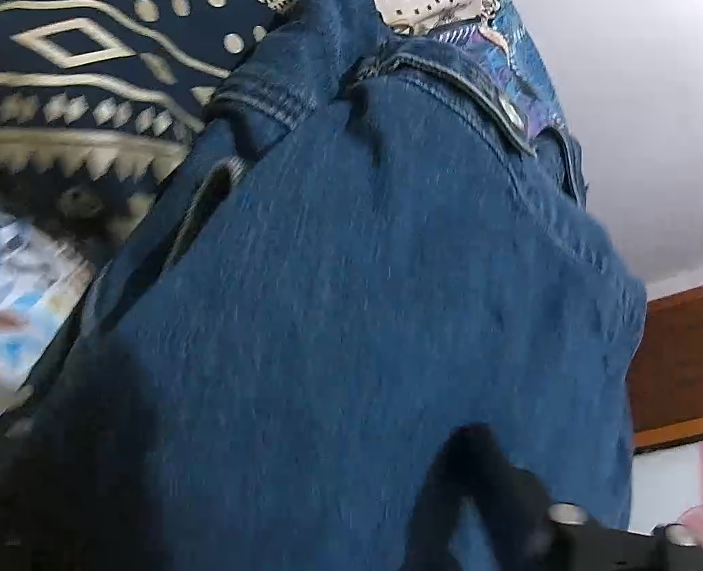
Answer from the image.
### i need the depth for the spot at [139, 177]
82mm.

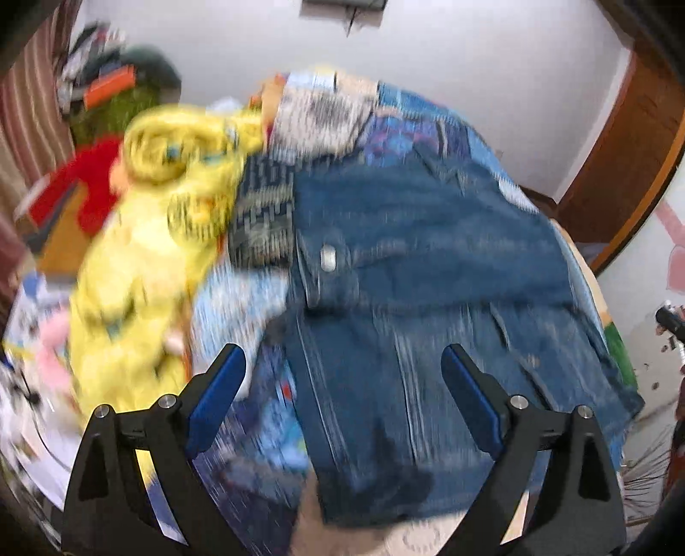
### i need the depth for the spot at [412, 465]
152mm.

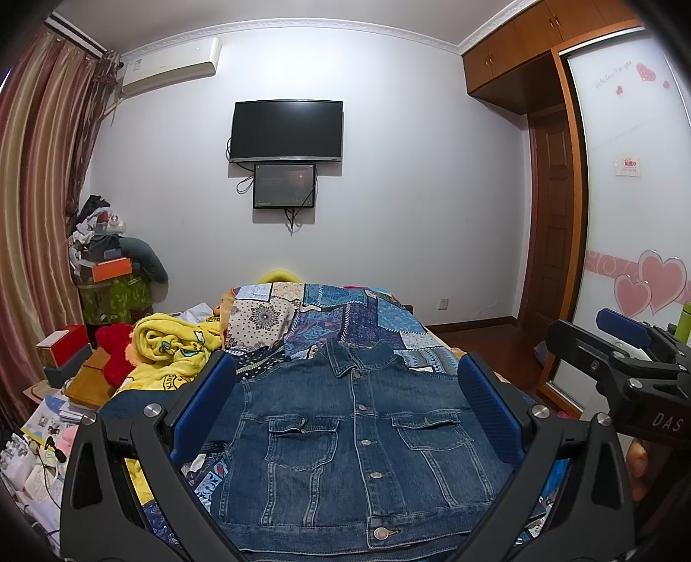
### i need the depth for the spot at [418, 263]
1890mm.

